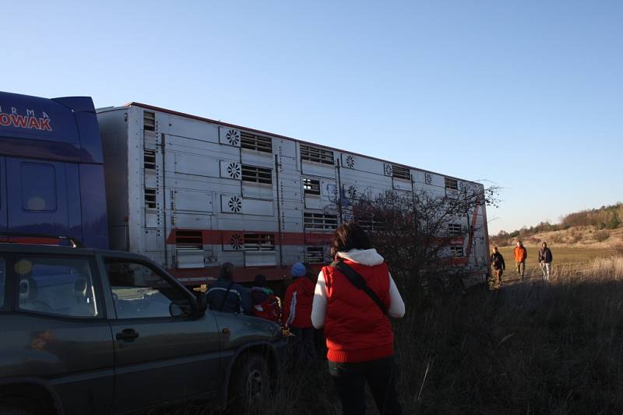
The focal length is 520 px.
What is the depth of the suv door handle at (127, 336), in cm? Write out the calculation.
Opposite edges: (115, 335), (139, 335)
Real size ≈ 17.7 cm
Apparent size = 139 - 115 = 24 px
Depth = focal length * real size / apparent size = 520 * 17.7 / 24 = 383.5 cm
